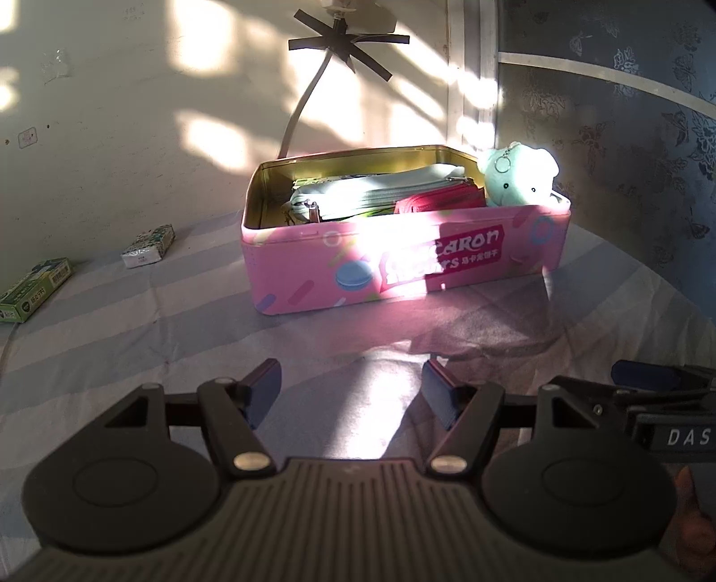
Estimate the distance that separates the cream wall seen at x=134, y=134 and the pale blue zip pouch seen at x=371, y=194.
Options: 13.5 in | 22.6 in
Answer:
13.5 in
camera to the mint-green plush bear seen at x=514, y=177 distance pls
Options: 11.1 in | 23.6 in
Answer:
11.1 in
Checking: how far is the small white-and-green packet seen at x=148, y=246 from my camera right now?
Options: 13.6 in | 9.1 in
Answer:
13.6 in
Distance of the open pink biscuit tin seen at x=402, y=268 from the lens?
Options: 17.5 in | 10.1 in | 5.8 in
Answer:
10.1 in
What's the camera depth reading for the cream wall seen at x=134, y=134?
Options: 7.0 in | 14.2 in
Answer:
14.2 in
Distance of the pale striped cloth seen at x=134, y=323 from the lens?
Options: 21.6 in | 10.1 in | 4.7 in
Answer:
10.1 in
